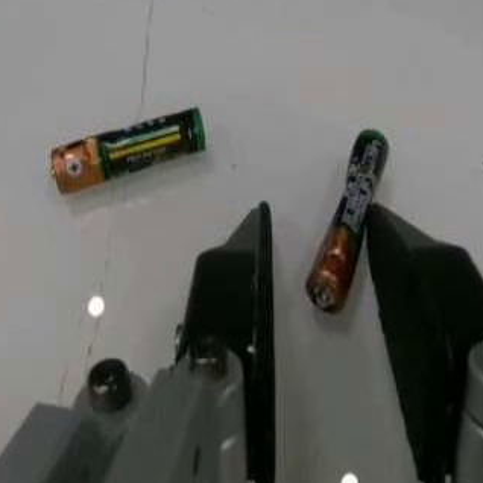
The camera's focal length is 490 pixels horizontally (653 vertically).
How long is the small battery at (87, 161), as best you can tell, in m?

0.043

